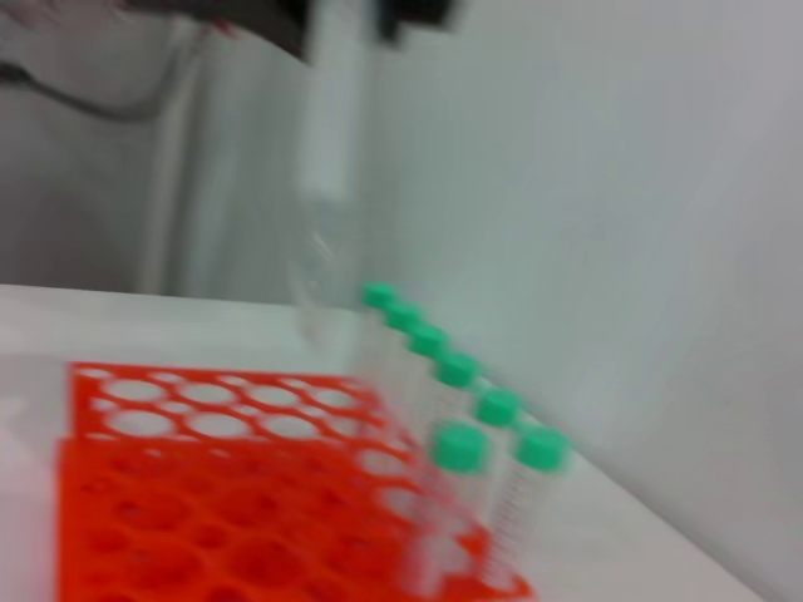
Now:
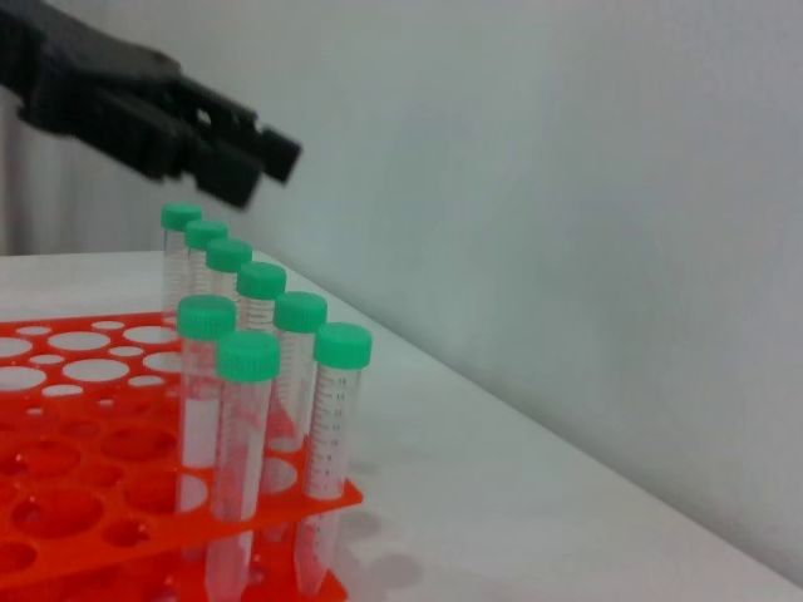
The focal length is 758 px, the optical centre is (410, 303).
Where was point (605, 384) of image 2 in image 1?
[761, 515]
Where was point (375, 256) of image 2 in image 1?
[525, 345]
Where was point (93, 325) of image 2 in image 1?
[285, 383]
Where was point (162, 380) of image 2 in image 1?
[346, 445]
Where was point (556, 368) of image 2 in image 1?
[708, 489]
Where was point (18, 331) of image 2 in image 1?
[220, 379]
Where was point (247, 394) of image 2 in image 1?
[456, 482]
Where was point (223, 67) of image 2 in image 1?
[399, 149]
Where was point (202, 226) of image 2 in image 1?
[400, 308]
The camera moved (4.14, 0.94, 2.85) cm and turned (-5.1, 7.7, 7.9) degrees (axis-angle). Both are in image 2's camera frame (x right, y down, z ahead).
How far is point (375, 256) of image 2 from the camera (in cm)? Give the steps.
Same point in image 1: (525, 345)
Lens distortion: small
Corrected for the turn = (525, 345) rotated by (5.1, -7.7, -7.9) degrees = (422, 268)
Shift in x = 422 - 375 = 47 px
Pixels from centre = 422 - 410 = 12 px
Depth = (focal length * move right - pixels from centre * move ahead) / shift = (758 * 4.14 - 12 * 2.85) / 47 = (3138.12 - 34.2) / 47 = 3103.92 / 47 = 66.0 cm
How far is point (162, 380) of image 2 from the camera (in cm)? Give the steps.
Same point in image 1: (346, 445)
Lens distortion: small
Corrected for the turn = (346, 445) rotated by (5.1, -7.7, -7.9) degrees = (259, 393)
Shift in x = 259 - 162 = 97 px
Pixels from centre = 259 - 410 = -151 px
Depth = (focal length * move right - pixels from centre * move ahead) / shift = (758 * 4.14 - (-151) * 2.85) / 97 = (3138.12 - (-430.35)) / 97 = 3568.47 / 97 = 36.8 cm
